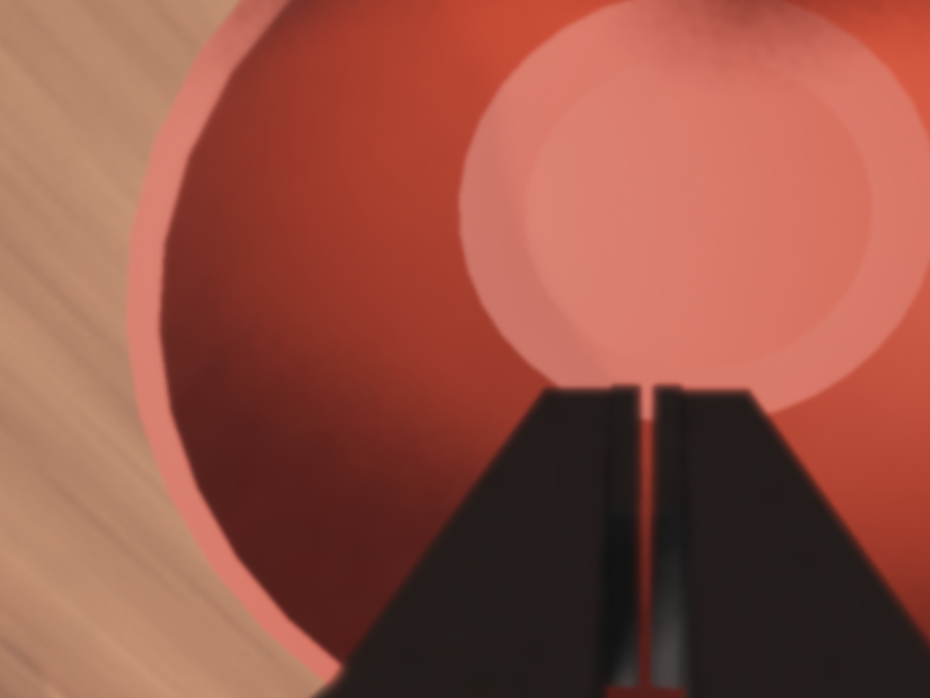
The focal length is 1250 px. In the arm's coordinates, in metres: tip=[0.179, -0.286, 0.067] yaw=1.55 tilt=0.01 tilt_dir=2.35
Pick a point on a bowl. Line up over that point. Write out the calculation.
Bowl: pixel (732, 192)
Where the gripper would land: (644, 177)
Error right in the image ≈ 0.010 m
Error up in the image ≈ -0.003 m
Image right, in the arm's axes = (cos(yaw), sin(yaw)) = (cos(1.55), sin(1.55)) = (0.021, 1.000)
Image up, in the arm's axes = (-sin(yaw), cos(yaw)) = (-1.000, 0.021)
Move = error right × image right + error up × image up = 0.010 × (0.021, 1.000) + (-0.003) × (-1.000, 0.021) = (0.003, 0.010) m
Target = tip + move = (0.179, -0.286) + (0.003, 0.010) = (0.182, -0.276) m
Length of the move = √(0.003² + 0.010²) = 0.010 m
Lined up before the move (within 0.02 m)? 0.010 < 0.02, so yes
